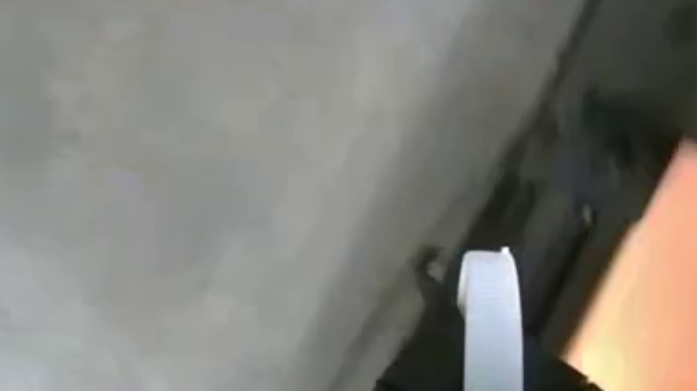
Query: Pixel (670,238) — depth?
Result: About 12.4 cm
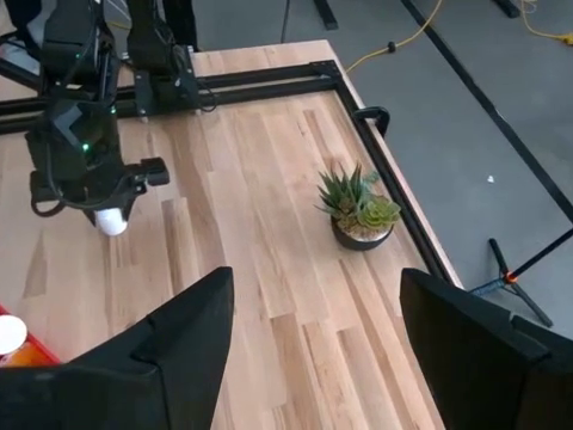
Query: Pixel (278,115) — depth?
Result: About 81.8 cm
